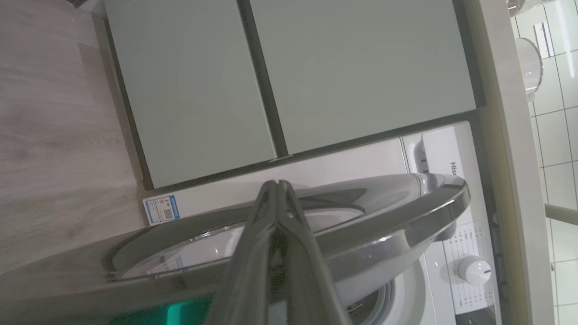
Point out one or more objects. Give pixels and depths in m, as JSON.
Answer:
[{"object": "control knob", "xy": [473, 270], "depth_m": 0.472}]

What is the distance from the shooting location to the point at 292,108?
19.91 inches

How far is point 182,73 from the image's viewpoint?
572 millimetres

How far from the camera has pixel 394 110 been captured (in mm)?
457

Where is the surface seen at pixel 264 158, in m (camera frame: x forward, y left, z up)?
(0.538, 0.057, 0.009)

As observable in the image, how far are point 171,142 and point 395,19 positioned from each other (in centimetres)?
57.0

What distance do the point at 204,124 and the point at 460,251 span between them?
2.042 ft

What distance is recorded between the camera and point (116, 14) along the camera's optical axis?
24.09 inches

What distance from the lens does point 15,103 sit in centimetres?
46.8

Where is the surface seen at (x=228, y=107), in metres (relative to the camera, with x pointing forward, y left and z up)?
(0.549, 0.142, 0.129)

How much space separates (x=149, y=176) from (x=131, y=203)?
0.423 feet

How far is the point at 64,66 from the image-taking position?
58.1 centimetres

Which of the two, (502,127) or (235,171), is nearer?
(502,127)

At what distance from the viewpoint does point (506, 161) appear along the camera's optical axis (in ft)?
1.37

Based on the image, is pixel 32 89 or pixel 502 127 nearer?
pixel 502 127

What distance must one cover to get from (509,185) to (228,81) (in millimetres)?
594

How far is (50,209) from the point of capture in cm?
49.9

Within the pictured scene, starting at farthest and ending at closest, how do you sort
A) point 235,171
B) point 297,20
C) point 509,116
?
point 235,171 → point 297,20 → point 509,116
